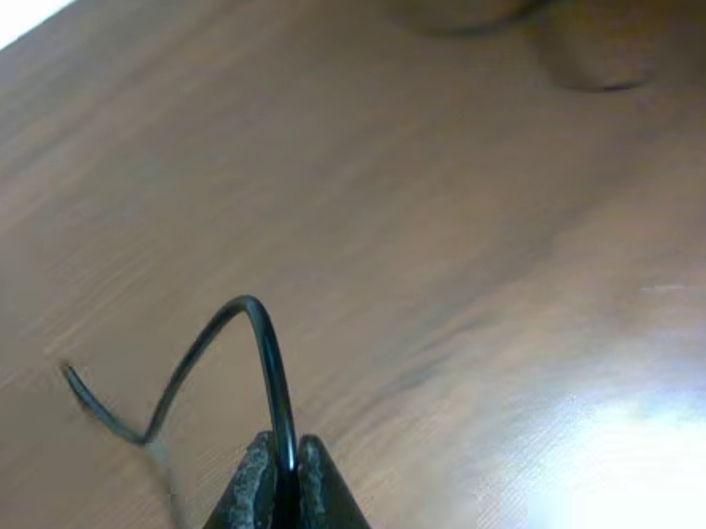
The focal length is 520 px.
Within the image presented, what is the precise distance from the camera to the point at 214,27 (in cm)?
42.2

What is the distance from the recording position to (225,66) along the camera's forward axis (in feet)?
1.344

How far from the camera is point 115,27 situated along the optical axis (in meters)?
0.417

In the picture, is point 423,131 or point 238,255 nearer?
point 238,255

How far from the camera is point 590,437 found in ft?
1.085

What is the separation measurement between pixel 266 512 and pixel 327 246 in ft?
0.984

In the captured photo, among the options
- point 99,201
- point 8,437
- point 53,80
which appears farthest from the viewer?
point 53,80

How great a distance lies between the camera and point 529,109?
412 mm

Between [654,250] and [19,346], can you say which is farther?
[654,250]

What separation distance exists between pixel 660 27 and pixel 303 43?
0.289m

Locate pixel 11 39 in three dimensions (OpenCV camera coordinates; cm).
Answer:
(-28.6, -19.0, 40.3)

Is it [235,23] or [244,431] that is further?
[235,23]

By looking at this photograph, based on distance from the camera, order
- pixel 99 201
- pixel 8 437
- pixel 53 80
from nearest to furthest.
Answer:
1. pixel 8 437
2. pixel 99 201
3. pixel 53 80

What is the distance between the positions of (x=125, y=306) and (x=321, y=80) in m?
0.229

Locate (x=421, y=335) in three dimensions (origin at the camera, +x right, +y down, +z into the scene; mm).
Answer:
(44, 46, 344)

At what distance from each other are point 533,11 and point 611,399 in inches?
12.28

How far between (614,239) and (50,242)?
397 mm

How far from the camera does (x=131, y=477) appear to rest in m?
0.300

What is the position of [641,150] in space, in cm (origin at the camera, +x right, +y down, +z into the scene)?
(21.0, -8.4, 40.5)

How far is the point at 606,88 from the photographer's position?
42.3 cm

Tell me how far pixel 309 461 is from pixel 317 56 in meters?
0.393

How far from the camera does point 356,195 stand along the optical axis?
376 millimetres

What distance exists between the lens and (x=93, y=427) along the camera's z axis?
308mm
